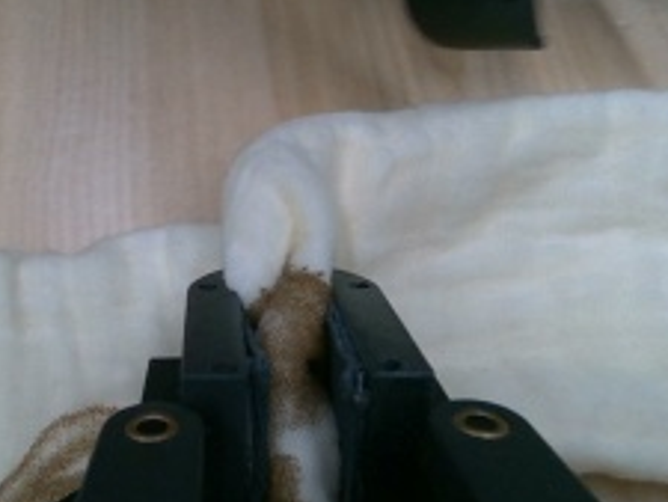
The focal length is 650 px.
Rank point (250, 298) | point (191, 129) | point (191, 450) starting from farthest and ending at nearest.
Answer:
point (191, 129) → point (250, 298) → point (191, 450)

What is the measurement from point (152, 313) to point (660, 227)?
0.075 m

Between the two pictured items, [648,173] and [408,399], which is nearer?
[408,399]

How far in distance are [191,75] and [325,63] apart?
29 mm

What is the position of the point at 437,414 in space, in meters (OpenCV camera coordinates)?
(0.010, 0.016, 0.066)

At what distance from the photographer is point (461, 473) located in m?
0.058

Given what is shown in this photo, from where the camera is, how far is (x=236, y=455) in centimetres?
6.6

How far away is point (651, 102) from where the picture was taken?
0.105m

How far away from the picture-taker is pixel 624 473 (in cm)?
8.7

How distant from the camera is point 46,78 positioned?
139 millimetres

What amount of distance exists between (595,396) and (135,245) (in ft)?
0.223

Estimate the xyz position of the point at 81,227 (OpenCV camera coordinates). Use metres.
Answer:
(-0.050, -0.005, 0.122)

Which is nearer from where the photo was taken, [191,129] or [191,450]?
[191,450]

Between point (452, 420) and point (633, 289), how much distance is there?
0.046 metres

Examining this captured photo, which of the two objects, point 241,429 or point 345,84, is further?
point 345,84

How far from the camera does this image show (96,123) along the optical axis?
134 millimetres

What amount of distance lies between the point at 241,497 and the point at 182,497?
0.048ft

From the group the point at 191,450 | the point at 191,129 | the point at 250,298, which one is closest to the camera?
the point at 191,450

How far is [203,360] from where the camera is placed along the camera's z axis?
0.226 ft

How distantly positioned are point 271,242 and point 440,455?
37 mm

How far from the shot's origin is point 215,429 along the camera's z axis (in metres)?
0.066

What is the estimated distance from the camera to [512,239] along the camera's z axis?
0.329 ft

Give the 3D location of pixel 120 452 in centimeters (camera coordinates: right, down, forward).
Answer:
(-2.0, 1.9, 5.8)
